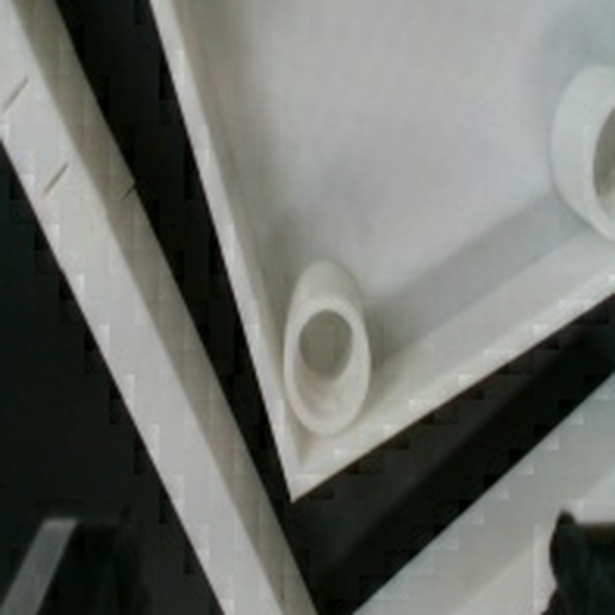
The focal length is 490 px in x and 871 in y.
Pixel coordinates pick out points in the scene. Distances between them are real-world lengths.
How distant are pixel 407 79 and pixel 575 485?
0.114 m

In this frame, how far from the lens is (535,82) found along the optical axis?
0.189m

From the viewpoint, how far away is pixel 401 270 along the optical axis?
0.203 meters

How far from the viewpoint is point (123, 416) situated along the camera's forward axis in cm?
21.6

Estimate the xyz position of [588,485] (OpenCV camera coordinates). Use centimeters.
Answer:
(11.1, 4.0, 19.5)

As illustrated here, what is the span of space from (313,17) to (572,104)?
97mm

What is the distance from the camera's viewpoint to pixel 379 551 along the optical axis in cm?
23.1

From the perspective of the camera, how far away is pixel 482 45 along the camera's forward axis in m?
0.186

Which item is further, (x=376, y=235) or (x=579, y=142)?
(x=376, y=235)

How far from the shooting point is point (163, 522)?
22.8cm

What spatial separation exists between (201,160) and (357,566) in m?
0.131

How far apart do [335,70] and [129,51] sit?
0.257 ft

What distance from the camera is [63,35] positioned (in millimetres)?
184

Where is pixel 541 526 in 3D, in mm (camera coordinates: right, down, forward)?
(94, 49, 198)

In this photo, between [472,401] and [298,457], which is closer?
[298,457]

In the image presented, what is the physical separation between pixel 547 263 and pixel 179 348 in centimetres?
14.7

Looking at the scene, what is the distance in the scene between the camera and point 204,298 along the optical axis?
20.7 centimetres

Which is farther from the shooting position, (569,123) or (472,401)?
(472,401)

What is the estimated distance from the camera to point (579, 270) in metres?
0.181

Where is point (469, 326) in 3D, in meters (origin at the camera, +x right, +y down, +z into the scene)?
(0.065, 0.004, 0.196)

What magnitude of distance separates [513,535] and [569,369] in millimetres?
49
